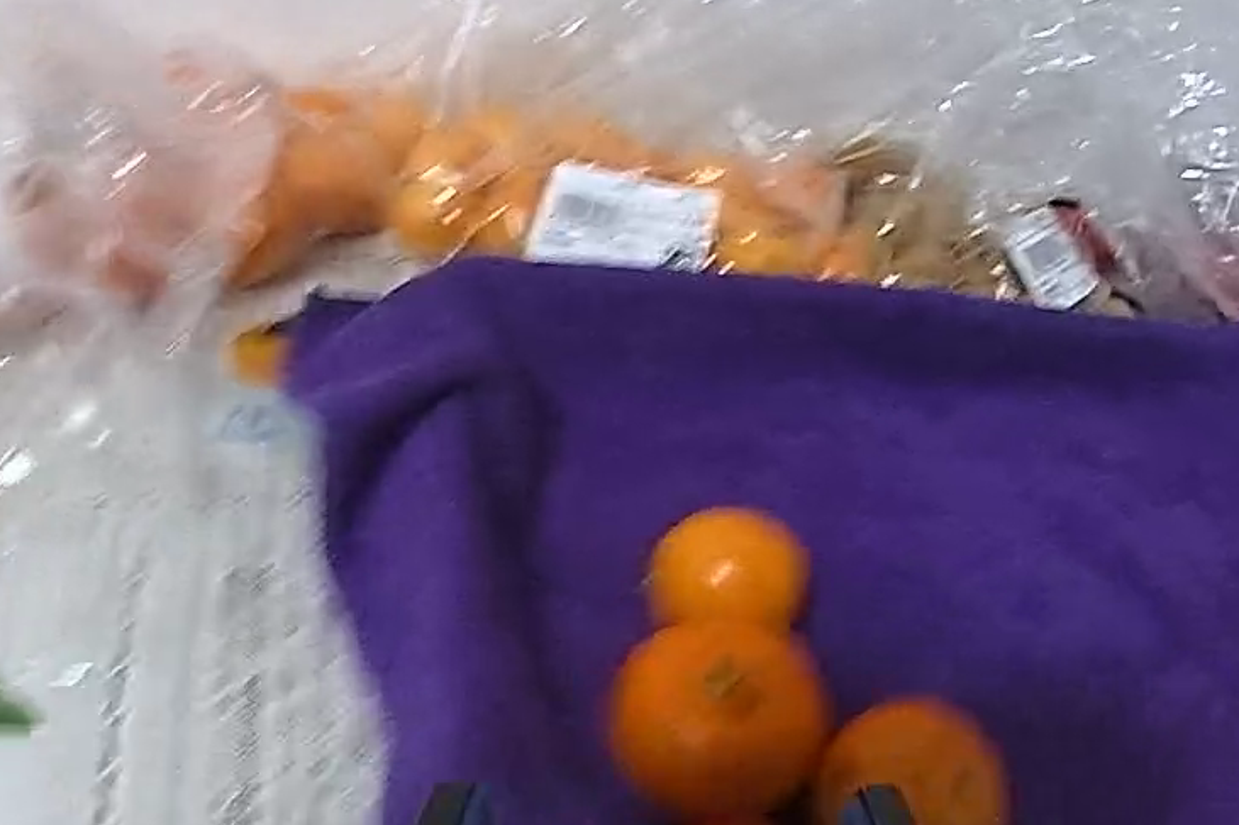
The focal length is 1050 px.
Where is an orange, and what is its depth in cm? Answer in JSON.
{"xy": [714, 707], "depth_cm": 19.3}
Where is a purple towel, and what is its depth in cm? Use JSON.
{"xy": [1053, 524], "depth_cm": 30.0}
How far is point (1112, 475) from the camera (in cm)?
32.4
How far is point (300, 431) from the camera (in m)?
0.27
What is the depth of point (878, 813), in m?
0.11
